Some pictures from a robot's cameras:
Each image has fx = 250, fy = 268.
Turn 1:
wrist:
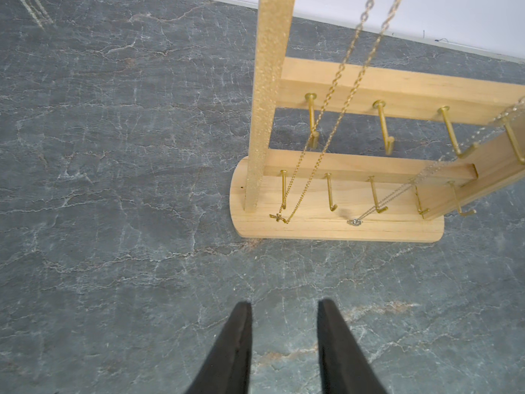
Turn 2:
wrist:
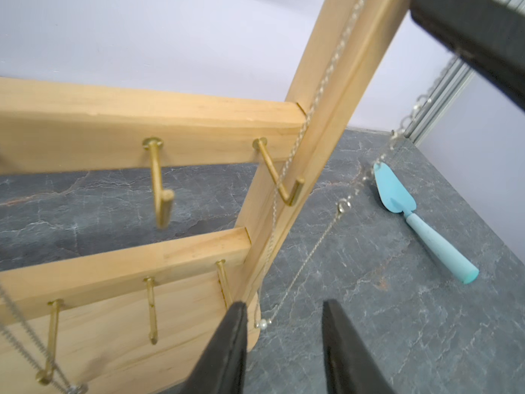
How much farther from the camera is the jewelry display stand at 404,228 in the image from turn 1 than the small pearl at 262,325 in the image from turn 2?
80 mm

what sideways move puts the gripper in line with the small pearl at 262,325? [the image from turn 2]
15 mm left

